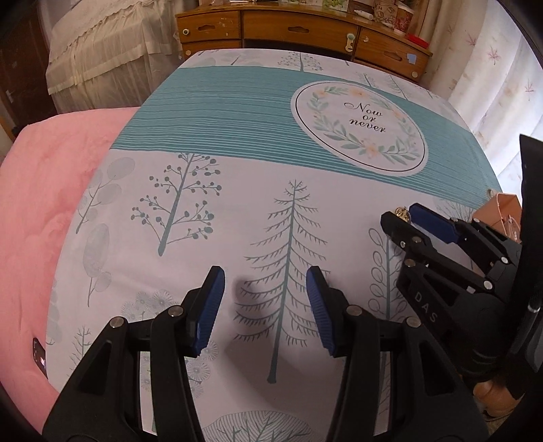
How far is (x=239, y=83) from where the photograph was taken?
0.886 ft

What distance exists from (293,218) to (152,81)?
1.167 metres

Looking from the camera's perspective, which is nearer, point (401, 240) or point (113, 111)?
point (401, 240)

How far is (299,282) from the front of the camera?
142 mm

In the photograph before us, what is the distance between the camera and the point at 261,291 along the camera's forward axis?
0.139m

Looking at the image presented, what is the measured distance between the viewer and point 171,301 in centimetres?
13.3

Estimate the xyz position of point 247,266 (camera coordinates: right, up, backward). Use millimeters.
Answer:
(-13, -38, -147)

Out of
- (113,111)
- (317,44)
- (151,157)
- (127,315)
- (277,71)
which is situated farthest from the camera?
(317,44)

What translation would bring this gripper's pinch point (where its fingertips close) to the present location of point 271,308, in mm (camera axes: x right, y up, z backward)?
(4, -31, -3)

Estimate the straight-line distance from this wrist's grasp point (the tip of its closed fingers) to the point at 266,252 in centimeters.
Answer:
2.3

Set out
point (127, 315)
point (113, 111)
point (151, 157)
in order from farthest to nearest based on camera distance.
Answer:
point (113, 111) > point (151, 157) > point (127, 315)

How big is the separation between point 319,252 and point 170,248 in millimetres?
117

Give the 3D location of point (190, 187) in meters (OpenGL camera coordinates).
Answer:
(-0.068, 0.024, -0.179)

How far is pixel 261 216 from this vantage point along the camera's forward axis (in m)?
0.166

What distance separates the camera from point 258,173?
186 mm

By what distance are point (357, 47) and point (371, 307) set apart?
0.954 metres

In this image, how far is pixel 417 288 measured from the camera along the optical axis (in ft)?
0.270

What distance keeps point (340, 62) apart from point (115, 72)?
1.229 m

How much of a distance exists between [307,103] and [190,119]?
152 millimetres

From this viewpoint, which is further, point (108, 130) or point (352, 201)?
point (108, 130)

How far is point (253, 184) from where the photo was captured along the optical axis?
18.1 centimetres

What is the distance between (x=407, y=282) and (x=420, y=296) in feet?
0.044

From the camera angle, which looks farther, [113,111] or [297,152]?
[113,111]

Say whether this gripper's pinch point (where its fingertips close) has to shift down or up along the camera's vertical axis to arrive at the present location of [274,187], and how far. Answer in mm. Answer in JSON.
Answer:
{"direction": "up", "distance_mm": 57}

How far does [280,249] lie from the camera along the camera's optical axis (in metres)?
0.154

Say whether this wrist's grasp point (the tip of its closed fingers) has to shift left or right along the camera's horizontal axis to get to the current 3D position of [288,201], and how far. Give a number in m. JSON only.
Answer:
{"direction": "right", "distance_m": 0.019}

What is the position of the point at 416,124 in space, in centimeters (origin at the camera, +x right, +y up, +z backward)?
(24.0, 14.2, -24.5)
